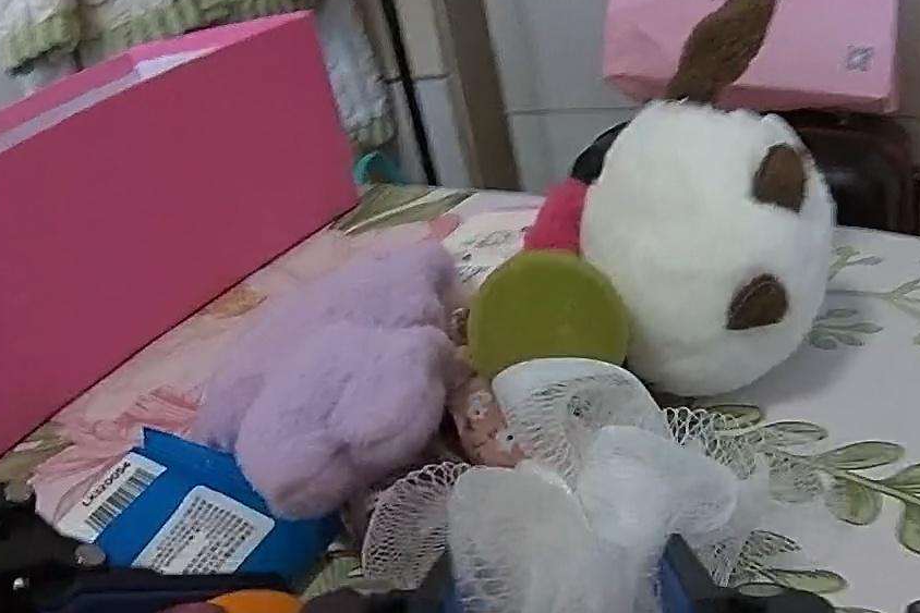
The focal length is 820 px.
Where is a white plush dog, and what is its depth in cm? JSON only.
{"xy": [710, 210], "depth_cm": 20.4}
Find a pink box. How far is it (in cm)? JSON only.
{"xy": [25, 255], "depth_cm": 27.1}
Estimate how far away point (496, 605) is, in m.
0.130
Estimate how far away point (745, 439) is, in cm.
21.2
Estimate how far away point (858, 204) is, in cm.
72.8
